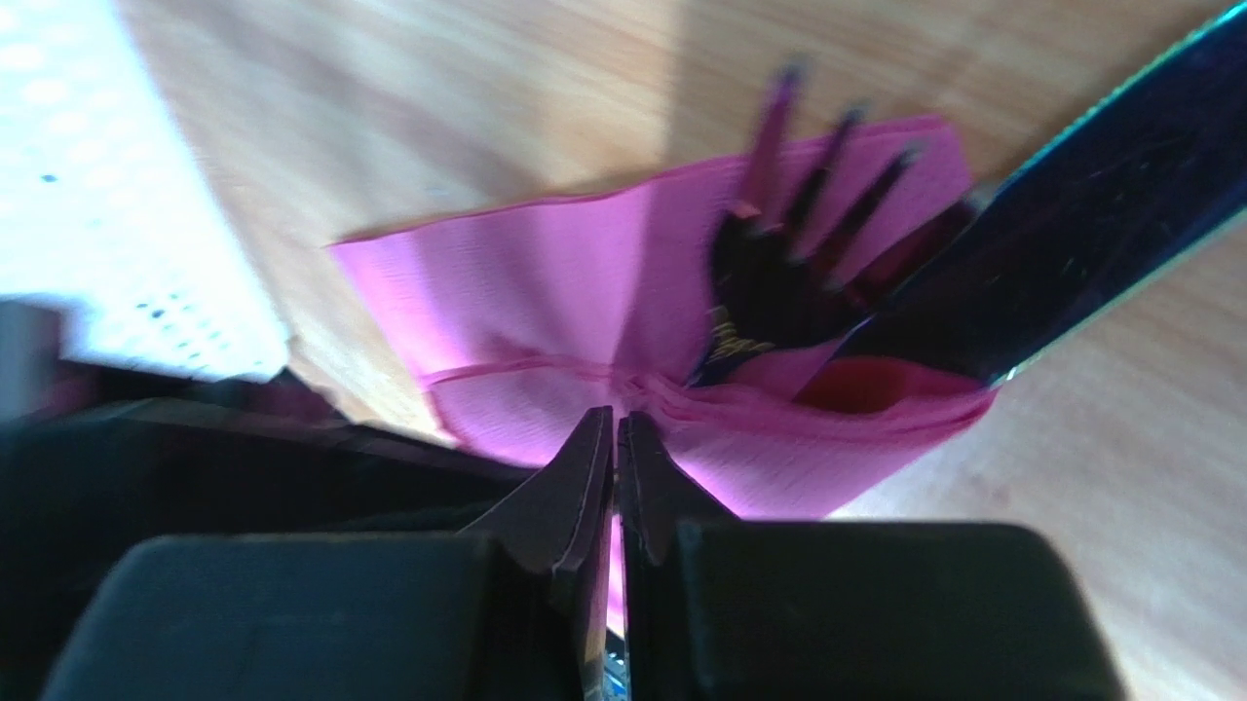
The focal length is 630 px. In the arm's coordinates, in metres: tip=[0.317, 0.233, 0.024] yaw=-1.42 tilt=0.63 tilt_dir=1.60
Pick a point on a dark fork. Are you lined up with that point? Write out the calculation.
Dark fork: at (776, 248)
Where the gripper would land if it went straight down: (639, 391)
Offset right in the image ≈ 0.028 m
Offset up in the image ≈ 0.058 m
Image right, in the arm's axes = (cos(yaw), sin(yaw)) = (cos(-1.42), sin(-1.42)) = (0.150, -0.989)
Image up, in the arm's axes = (-sin(yaw), cos(yaw)) = (0.989, 0.150)
Move = offset right * image right + offset up * image up = 0.028 * (0.150, -0.989) + 0.058 * (0.989, 0.150) = (0.062, -0.019) m
Target = tip + move = (0.317, 0.233) + (0.062, -0.019) = (0.379, 0.214) m
Length of the move = sqrt(0.062^2 + (-0.019)^2) = 0.065 m
Lined up (within 0.02 m)? 0.065 >= 0.02, so no
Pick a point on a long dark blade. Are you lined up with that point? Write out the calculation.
Long dark blade: at (1082, 219)
Where the gripper would land if it went straight down: (639, 391)
Offset right in the image ≈ 0.063 m
Offset up in the image ≈ 0.079 m
Image right, in the arm's axes = (cos(yaw), sin(yaw)) = (cos(-1.42), sin(-1.42)) = (0.150, -0.989)
Image up, in the arm's axes = (-sin(yaw), cos(yaw)) = (0.989, 0.150)
Move = offset right * image right + offset up * image up = 0.063 * (0.150, -0.989) + 0.079 * (0.989, 0.150) = (0.088, -0.050) m
Target = tip + move = (0.317, 0.233) + (0.088, -0.050) = (0.405, 0.183) m
Length of the move = sqrt(0.088^2 + (-0.050)^2) = 0.101 m
Lined up (within 0.02 m)? 0.101 >= 0.02, so no
